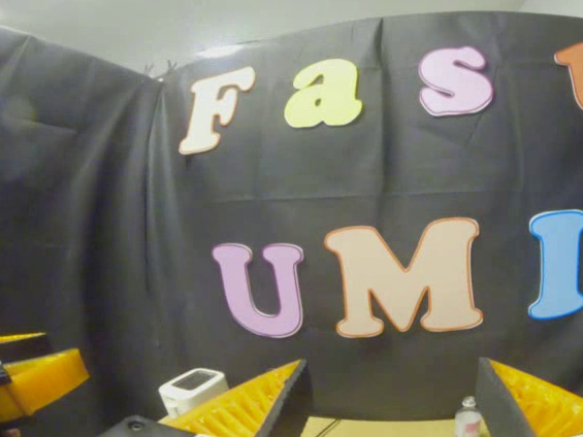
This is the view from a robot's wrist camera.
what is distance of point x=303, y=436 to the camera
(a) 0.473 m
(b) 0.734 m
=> (b)
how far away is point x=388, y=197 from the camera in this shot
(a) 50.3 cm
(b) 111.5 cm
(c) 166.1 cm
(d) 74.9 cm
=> (d)
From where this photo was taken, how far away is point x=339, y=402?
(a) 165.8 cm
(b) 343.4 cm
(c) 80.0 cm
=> (c)
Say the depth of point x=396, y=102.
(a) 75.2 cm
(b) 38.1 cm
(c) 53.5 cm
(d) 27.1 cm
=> (a)
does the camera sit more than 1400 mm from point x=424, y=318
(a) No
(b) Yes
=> (a)
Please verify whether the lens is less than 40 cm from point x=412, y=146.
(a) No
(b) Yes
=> (a)
